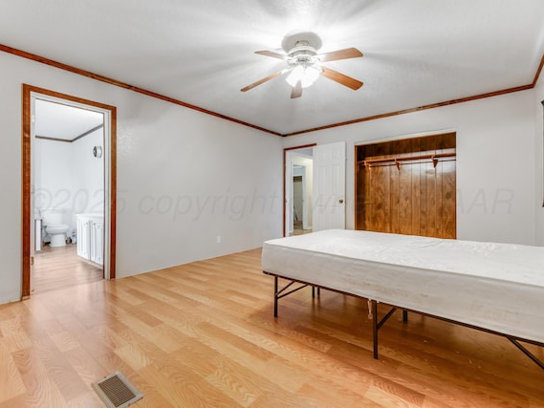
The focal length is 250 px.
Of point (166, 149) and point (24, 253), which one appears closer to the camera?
point (24, 253)

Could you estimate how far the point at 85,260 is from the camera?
438cm

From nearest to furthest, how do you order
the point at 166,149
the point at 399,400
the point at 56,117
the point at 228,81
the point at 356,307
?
the point at 399,400, the point at 356,307, the point at 228,81, the point at 166,149, the point at 56,117

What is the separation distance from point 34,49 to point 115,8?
4.33 feet

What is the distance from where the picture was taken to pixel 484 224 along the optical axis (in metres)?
3.77

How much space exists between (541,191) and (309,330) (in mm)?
3270

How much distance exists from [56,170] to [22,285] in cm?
484

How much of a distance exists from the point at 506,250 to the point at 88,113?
6110 millimetres

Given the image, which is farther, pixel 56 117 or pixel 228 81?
pixel 56 117

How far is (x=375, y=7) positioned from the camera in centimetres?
202

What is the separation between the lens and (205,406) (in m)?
1.33

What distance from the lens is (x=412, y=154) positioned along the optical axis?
4.91 m

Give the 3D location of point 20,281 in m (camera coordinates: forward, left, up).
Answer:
(2.68, 2.68, -0.82)

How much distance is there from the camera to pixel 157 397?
1388 mm

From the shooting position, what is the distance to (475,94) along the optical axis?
371 cm

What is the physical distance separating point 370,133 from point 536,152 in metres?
2.25

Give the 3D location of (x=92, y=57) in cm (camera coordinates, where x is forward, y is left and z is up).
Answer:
(278, 198, 161)

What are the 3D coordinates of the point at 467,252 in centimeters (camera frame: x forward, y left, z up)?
(188, -144, -36)

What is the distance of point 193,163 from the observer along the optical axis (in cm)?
434

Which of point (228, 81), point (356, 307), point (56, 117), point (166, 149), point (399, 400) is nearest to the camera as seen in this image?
point (399, 400)

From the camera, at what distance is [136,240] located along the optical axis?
3.63 meters

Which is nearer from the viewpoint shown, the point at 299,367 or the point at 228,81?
the point at 299,367

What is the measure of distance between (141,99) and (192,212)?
1.86 meters
